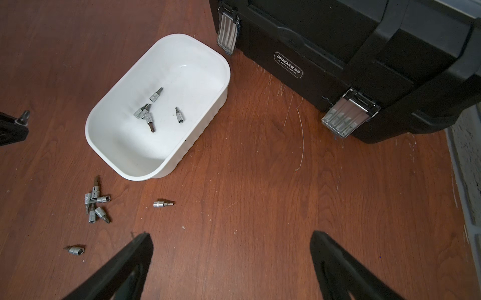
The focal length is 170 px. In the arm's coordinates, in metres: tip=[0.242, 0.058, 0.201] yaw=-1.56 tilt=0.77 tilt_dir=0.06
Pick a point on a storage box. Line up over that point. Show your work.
Storage box: pixel (88, 125)
Going straight down, the gripper lands at: (239, 219)
Gap right in the image ≈ -0.246 m
Gap up in the image ≈ 0.134 m
Image right, in the arm's axes = (cos(yaw), sin(yaw)) = (cos(-1.56), sin(-1.56)) = (0.011, -1.000)
Image up, in the arm's axes = (-sin(yaw), cos(yaw)) = (1.000, 0.011)
Move = gap right × image right + gap up × image up = -0.246 × (0.011, -1.000) + 0.134 × (1.000, 0.011) = (0.131, 0.247) m
New position = tip + move = (0.242, 0.058) + (0.131, 0.247) = (0.373, 0.305) m
Distance to move = √(0.131² + 0.247²) = 0.280 m
Lined up to begin with (within 0.02 m)? 0.280 ≥ 0.02, so no
